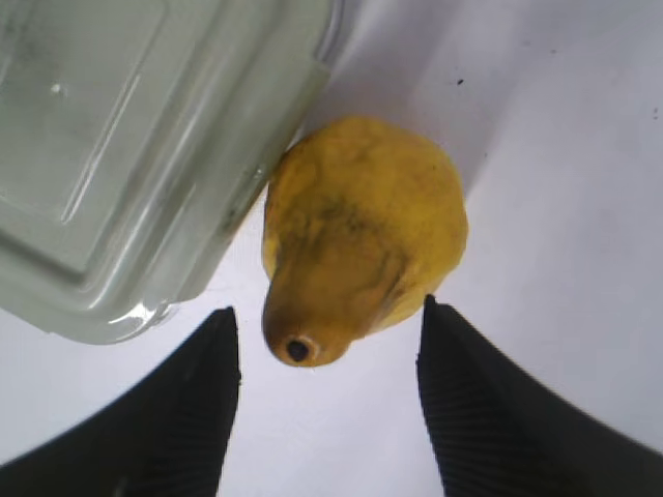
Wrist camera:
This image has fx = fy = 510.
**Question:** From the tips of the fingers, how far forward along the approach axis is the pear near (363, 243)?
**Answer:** around 0.9 inches

